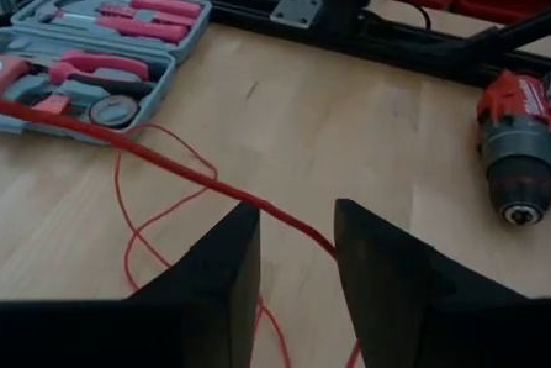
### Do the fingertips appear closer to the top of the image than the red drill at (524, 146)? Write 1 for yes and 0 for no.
0.

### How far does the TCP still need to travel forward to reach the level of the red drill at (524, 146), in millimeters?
Close to 200 mm.

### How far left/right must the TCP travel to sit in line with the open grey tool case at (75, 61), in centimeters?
Just about 19.6 cm left.

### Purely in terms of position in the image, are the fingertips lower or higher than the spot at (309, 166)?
The fingertips are lower in the image.

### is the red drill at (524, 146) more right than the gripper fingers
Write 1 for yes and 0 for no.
1

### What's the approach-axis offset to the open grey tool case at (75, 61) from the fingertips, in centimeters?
30.4 cm forward.

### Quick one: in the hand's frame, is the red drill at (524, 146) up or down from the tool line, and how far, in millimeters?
It's 50 mm down in the gripper's frame.

